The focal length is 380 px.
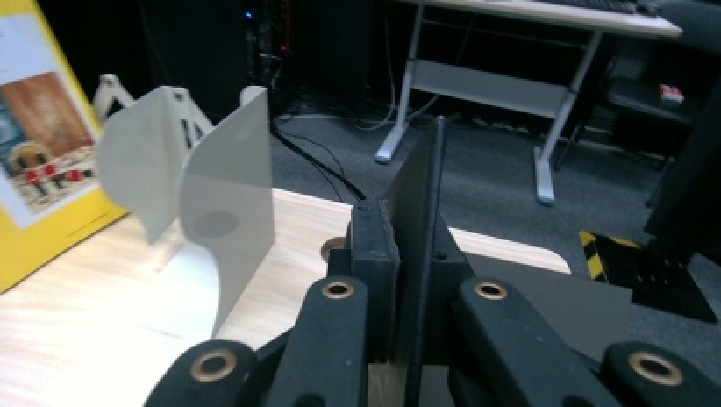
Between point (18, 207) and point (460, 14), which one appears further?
point (460, 14)

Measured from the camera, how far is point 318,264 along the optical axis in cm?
39.5

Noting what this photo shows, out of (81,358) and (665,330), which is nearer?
(81,358)

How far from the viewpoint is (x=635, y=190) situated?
5.910 ft

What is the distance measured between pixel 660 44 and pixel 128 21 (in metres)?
2.286

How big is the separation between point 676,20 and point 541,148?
0.746 metres

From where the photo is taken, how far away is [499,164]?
1888 mm

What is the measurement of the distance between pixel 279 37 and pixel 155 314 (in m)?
1.971

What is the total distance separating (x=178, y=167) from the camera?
1.269 ft

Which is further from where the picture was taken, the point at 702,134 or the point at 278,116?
the point at 278,116

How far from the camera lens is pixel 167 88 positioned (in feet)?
1.120

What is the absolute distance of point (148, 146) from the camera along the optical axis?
1.105 ft

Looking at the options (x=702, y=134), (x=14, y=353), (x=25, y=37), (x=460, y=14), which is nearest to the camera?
(x=14, y=353)

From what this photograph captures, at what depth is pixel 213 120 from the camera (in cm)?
177.7

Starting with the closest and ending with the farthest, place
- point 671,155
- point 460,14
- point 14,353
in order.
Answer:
point 14,353
point 460,14
point 671,155

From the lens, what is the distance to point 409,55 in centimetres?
180.1

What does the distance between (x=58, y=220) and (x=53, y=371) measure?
14.9 cm

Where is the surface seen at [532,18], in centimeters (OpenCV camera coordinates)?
(58.4, -63.0, 129.4)

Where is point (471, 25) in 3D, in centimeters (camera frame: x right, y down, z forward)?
(50.0, -80.9, 172.8)

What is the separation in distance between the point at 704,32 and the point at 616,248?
92.0 centimetres

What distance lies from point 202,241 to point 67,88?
0.231 m

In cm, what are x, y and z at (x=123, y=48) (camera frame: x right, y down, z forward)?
(-87.2, -57.2, 138.5)

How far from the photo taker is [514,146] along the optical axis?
6.745 feet
